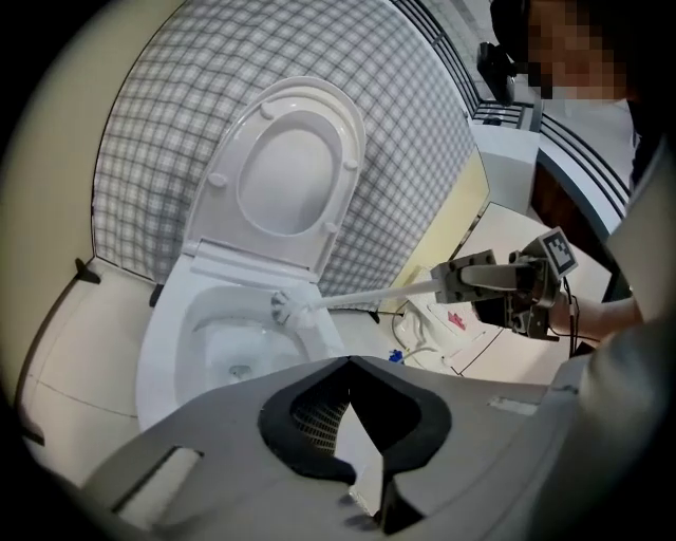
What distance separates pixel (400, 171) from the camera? approximately 73.3 cm
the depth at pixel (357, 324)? approximately 118.8 cm
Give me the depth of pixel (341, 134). approximately 34.0 cm
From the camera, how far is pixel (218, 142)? approximately 35.6 cm
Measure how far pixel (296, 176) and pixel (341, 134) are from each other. approximately 16.5 cm
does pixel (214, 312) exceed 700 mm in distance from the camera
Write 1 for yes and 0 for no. 0
